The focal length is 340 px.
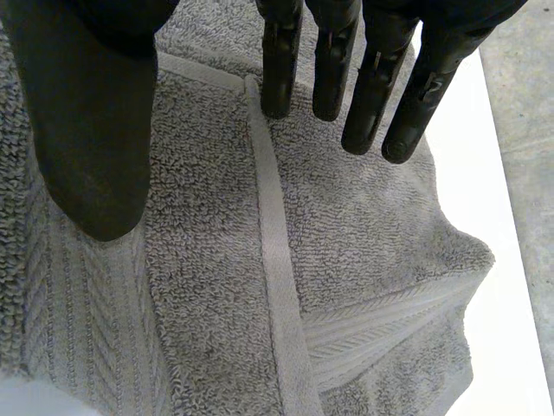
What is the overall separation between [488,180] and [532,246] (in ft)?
0.387

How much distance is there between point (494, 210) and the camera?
1.554ft

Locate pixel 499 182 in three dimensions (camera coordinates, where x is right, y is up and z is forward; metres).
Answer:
(0.341, 0.034, 0.512)

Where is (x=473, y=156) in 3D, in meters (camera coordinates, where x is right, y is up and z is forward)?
(0.276, 0.068, 0.469)

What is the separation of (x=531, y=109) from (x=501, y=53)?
0.120 m

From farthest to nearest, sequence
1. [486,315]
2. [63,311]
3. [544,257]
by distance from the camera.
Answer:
[544,257], [486,315], [63,311]

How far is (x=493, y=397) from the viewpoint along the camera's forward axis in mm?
331

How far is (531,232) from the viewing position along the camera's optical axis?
497 millimetres

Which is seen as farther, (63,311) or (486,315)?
(486,315)

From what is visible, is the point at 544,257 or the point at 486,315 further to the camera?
the point at 544,257

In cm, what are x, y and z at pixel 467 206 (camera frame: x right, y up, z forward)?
(23.7, -0.2, 41.4)

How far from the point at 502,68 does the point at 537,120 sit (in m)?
0.114

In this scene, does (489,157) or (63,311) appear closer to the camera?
(63,311)

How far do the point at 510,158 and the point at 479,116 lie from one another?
8.5 centimetres

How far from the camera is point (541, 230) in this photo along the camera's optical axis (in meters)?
0.488

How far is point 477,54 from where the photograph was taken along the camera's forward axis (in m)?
0.590

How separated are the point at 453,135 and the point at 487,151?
0.113 metres

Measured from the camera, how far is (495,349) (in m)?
0.365

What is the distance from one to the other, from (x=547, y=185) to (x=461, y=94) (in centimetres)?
18.2

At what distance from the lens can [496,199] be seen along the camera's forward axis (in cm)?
48.8

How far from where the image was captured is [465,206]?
40.8 cm

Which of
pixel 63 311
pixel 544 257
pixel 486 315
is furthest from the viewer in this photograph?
pixel 544 257

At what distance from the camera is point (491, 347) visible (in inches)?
14.04
